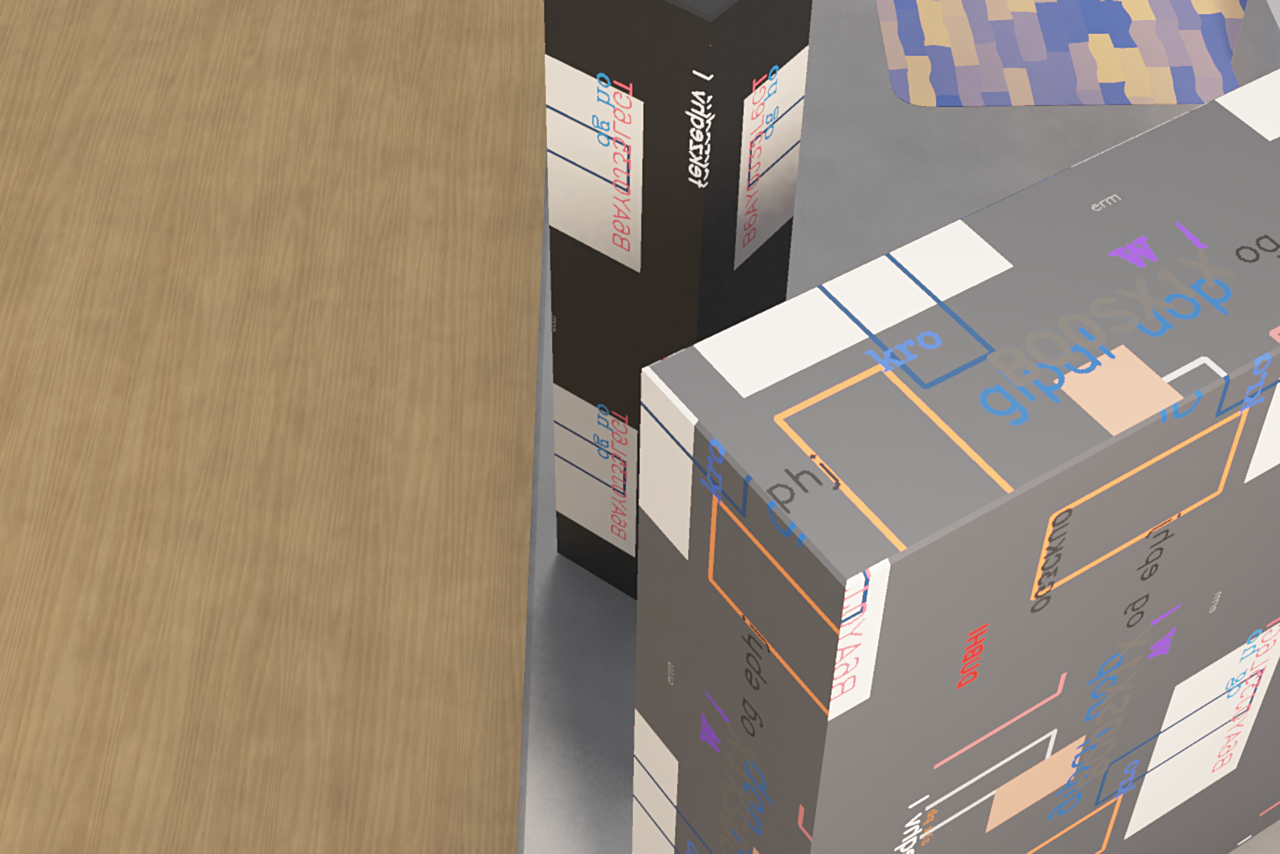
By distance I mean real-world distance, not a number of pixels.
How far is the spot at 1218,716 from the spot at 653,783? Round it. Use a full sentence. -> The 3D distance between the spot at 1218,716 and the spot at 653,783 comes to 0.13 meters.
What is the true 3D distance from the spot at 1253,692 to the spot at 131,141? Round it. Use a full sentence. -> The distance of the spot at 1253,692 from the spot at 131,141 is about 1.87 meters.
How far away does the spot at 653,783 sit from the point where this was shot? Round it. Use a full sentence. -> In this image, the depth of the spot at 653,783 is roughly 0.45 meters.
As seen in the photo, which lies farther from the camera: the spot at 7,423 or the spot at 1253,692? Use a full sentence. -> Of the two, the spot at 7,423 and the spot at 1253,692, the farther is the spot at 7,423.
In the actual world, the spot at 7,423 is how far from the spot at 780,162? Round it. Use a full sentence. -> Going straight from the spot at 7,423 to the spot at 780,162 covers 1.54 meters.
